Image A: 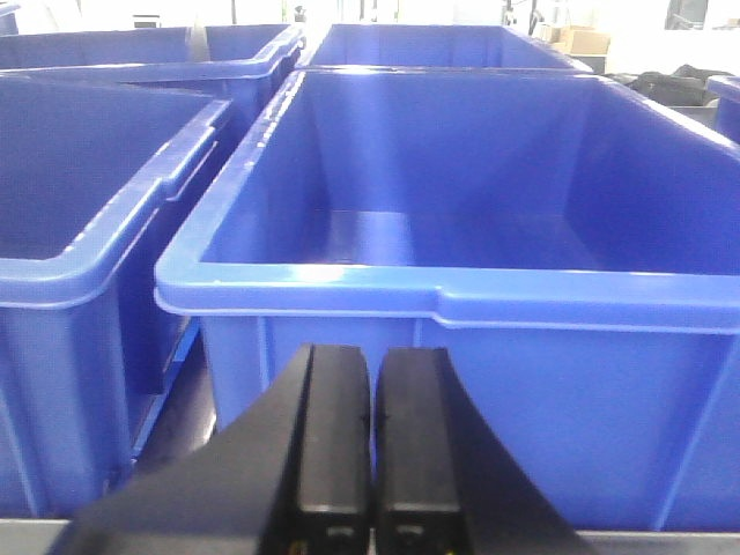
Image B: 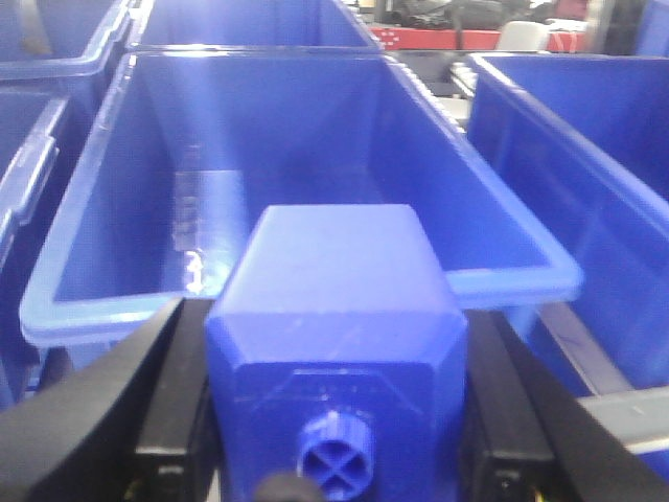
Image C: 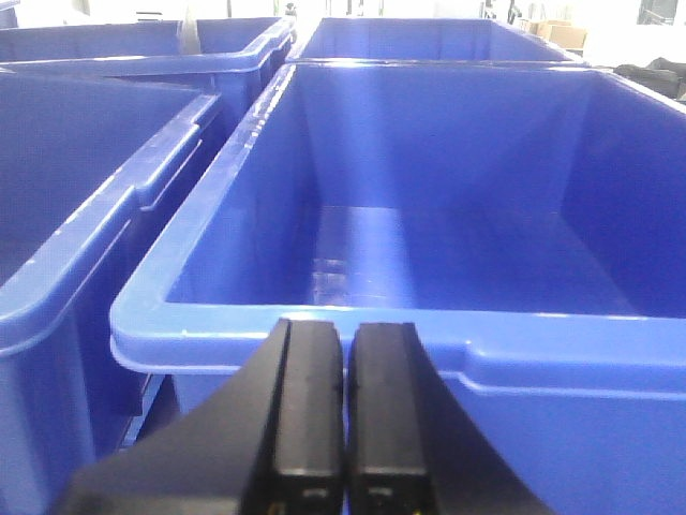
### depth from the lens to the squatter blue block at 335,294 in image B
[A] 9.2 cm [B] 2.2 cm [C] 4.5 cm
[A]

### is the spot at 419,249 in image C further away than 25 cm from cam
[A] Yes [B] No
[A]

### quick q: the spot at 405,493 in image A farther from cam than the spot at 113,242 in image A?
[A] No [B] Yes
[A]

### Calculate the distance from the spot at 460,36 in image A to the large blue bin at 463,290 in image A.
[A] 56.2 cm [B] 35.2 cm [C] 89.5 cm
[C]

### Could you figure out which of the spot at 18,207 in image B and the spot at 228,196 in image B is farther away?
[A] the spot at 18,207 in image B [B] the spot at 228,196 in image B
[B]

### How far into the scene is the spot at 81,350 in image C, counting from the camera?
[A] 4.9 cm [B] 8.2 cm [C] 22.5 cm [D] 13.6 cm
[C]

